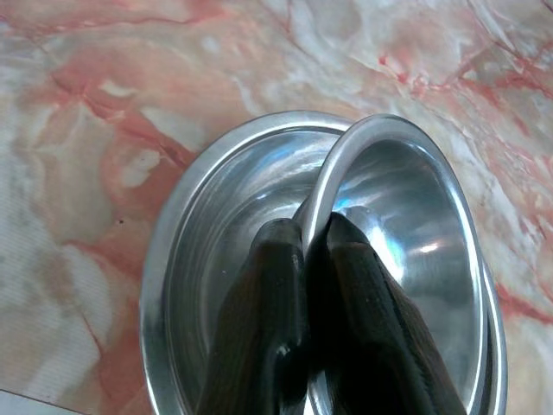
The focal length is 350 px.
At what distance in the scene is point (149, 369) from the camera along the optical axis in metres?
0.120

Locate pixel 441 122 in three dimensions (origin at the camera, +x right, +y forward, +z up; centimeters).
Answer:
(13.8, 29.5, 7.3)

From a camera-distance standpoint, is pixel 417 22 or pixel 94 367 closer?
pixel 94 367

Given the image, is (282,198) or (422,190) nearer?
(422,190)

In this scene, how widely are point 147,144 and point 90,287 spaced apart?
68 mm

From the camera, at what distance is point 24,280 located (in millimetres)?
125

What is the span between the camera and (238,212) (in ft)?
0.562

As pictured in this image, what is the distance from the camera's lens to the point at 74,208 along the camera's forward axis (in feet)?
0.460

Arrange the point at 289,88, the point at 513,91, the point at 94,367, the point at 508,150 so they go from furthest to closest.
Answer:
the point at 513,91 > the point at 508,150 > the point at 289,88 > the point at 94,367

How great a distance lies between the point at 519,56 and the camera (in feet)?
1.459

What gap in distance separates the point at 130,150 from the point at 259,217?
0.220 ft

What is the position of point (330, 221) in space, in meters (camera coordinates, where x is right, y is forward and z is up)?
(0.013, 0.089, -0.003)

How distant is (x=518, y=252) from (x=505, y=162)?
9.4cm

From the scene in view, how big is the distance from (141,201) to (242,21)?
0.146 m

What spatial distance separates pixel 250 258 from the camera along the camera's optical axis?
71mm

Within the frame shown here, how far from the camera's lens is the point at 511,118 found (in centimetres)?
36.7

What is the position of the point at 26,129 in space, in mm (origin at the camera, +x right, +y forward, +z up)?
(-104, 145, 33)

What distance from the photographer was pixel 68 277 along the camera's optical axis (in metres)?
0.130

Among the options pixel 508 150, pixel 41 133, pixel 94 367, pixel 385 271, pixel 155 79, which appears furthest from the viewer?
pixel 508 150

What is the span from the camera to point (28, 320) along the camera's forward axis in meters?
0.121

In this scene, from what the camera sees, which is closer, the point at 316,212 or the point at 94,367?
the point at 316,212

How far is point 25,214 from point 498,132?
1.253 ft

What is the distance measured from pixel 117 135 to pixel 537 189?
36.8 cm
